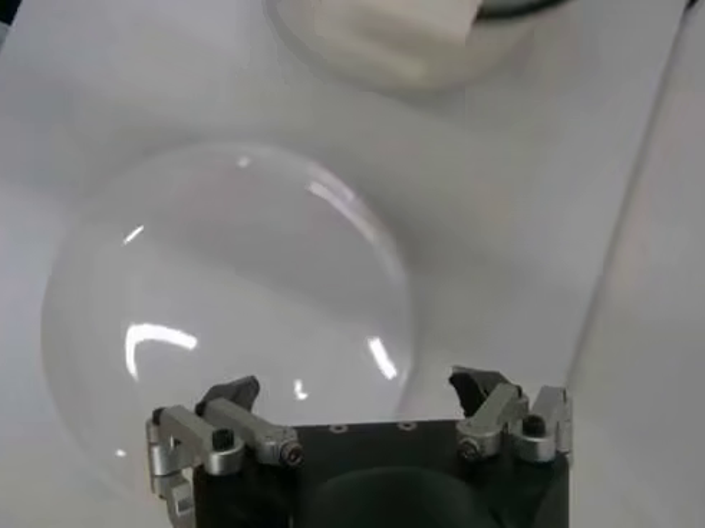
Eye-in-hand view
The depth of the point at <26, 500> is 37.7 centimeters.
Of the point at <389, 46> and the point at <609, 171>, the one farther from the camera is the point at <609, 171>.
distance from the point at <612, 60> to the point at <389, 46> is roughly 31.6 centimeters
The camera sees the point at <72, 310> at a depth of 38.6 centimeters.
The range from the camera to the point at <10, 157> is 38.5 centimeters.
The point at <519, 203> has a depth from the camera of 47.8 centimeters.
